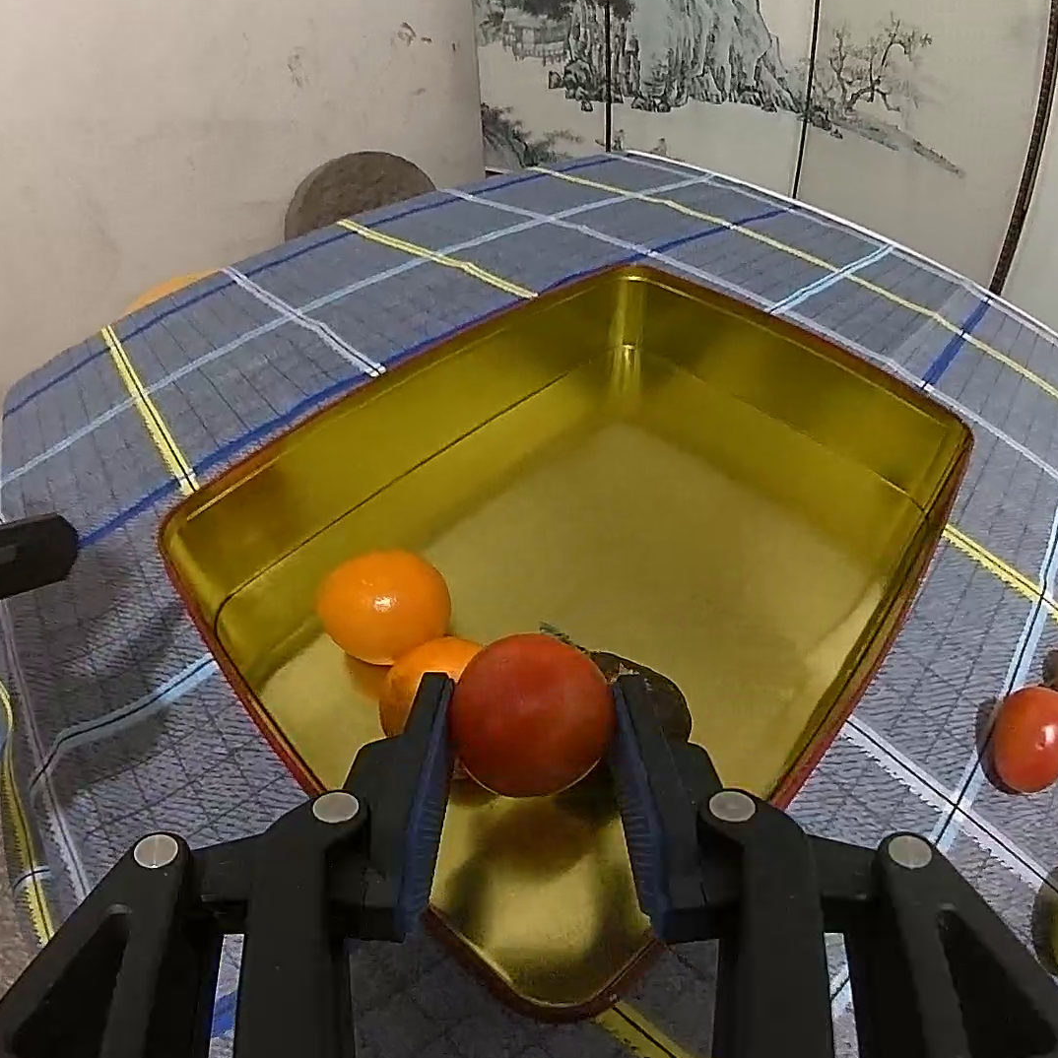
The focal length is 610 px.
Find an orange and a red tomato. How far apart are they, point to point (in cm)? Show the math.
Orange: pixel (383, 603), depth: about 16.5 cm
Red tomato: pixel (531, 713), depth: about 10.0 cm
Gap in the image plane: about 4.2 cm
Depth gap = 16.5 - 10.0 = 6.5 cm
Total distance = sqrt(gap in the image plane^2 + depth gap^2) = sqrt(4.2^2 + 6.5^2) = 7.7 cm
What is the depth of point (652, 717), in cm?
10.0
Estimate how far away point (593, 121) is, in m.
1.195
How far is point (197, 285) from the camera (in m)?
0.398
